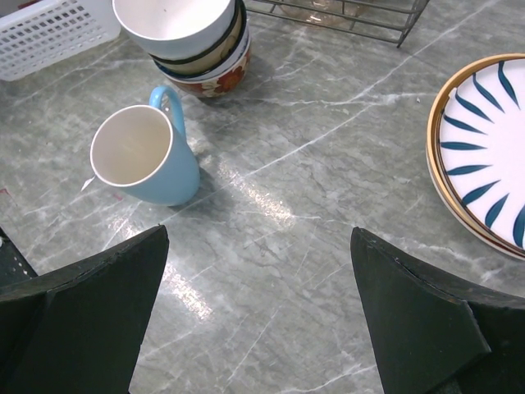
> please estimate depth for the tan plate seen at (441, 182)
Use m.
0.29 m
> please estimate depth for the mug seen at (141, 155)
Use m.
0.35 m
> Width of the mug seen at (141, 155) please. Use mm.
90 mm
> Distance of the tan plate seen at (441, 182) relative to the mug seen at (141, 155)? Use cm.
30 cm
